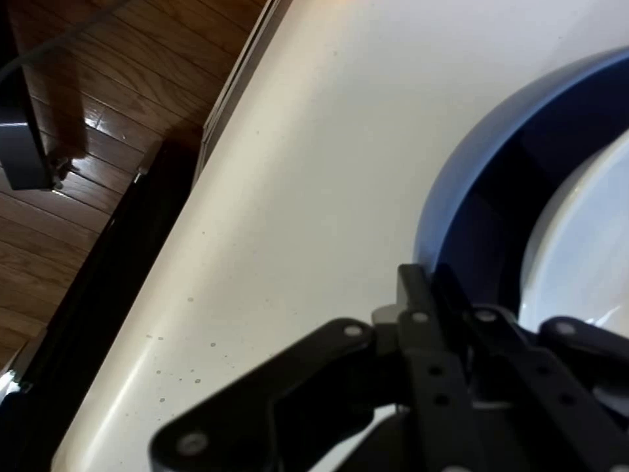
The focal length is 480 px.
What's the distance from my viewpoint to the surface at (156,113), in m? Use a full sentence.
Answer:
Along the camera's viewing axis, the surface at (156,113) is 1.102 m out.
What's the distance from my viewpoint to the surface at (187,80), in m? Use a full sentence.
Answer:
Along the camera's viewing axis, the surface at (187,80) is 1.081 m out.
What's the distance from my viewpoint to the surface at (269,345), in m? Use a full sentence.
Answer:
Along the camera's viewing axis, the surface at (269,345) is 0.268 m out.
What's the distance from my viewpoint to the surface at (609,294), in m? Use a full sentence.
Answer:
Along the camera's viewing axis, the surface at (609,294) is 0.205 m out.
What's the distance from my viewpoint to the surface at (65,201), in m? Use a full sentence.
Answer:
Along the camera's viewing axis, the surface at (65,201) is 1.176 m out.
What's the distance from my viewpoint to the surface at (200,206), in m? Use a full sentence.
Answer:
Along the camera's viewing axis, the surface at (200,206) is 0.236 m out.
